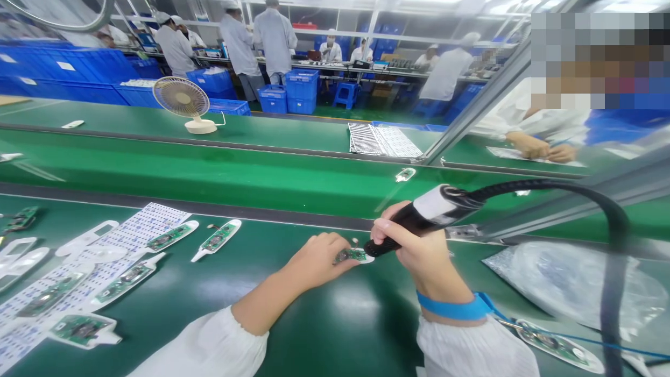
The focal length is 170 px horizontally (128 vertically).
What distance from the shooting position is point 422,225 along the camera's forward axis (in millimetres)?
192

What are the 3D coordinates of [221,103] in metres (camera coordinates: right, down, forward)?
(-1.402, -1.385, 1.890)

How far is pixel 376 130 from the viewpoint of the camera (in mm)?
823

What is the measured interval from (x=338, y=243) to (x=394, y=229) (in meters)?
0.143

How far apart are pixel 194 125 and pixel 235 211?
1.868 feet

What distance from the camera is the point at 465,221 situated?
40.5 cm

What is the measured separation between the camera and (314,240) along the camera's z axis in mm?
315

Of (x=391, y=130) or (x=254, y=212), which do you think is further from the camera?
(x=391, y=130)

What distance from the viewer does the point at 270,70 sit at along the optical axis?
2660 millimetres

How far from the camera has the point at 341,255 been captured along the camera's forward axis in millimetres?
326

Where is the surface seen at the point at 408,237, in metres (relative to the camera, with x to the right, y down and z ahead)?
(0.078, 0.071, 0.191)

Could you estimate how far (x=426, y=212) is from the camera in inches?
6.58

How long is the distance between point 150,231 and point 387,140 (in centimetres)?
85.9

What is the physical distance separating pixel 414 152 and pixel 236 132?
30.98 inches

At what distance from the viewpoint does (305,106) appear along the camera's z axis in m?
2.699

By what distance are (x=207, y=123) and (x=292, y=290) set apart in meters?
0.824

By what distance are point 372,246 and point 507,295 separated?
328mm

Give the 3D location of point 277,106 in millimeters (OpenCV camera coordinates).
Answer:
(-936, -1748, 2565)

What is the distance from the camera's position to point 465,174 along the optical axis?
129.0cm
